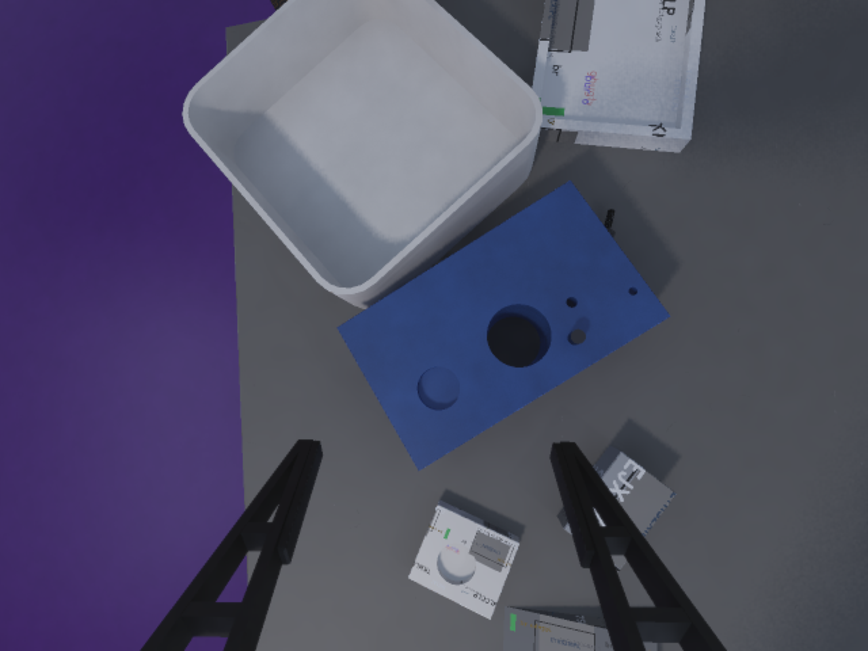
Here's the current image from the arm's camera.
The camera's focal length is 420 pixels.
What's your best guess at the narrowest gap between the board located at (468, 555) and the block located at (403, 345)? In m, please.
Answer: 0.036 m
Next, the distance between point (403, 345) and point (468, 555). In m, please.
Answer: 0.177 m
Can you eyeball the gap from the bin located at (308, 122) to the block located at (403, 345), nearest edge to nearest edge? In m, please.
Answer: 0.011 m
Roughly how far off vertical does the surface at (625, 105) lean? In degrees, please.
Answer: 90°
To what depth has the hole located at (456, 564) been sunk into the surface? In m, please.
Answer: 0.006 m
